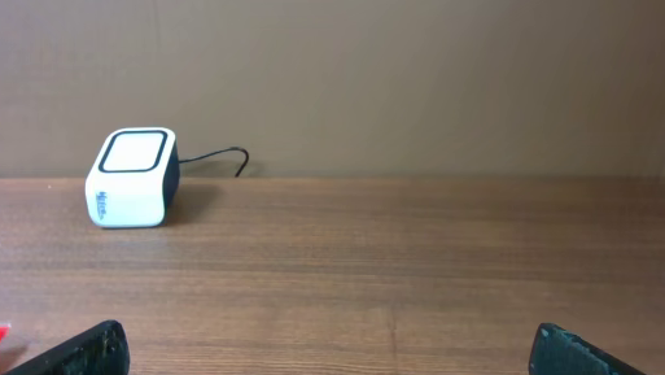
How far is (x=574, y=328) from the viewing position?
13.74 inches

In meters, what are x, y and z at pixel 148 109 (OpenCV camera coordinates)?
(-0.265, -0.112, 0.602)

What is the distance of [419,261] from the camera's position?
43.6 cm

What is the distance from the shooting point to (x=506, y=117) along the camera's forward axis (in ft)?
1.98

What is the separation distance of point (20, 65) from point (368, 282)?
562mm

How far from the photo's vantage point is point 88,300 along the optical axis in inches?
14.94

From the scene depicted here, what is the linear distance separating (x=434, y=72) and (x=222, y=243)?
14.18 inches

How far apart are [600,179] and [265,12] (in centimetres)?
53.5

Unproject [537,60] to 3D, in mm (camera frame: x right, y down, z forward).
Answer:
(278, -172, 569)

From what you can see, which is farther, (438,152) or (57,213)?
(438,152)

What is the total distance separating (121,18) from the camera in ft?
1.80

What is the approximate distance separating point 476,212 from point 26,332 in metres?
0.48

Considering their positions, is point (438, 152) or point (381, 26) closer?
point (381, 26)

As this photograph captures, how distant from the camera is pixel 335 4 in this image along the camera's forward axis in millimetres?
540

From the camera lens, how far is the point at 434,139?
2.032ft

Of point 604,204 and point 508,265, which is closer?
point 508,265

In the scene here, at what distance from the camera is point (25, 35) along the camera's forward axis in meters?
0.56

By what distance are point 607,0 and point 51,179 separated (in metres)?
0.81

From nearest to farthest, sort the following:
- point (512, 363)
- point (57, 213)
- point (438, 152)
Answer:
point (512, 363) < point (57, 213) < point (438, 152)

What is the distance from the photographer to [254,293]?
15.31 inches

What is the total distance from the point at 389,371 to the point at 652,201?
470mm

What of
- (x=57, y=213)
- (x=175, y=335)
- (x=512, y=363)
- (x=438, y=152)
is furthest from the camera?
(x=438, y=152)

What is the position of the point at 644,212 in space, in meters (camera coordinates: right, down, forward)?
(0.395, 0.031, 0.530)
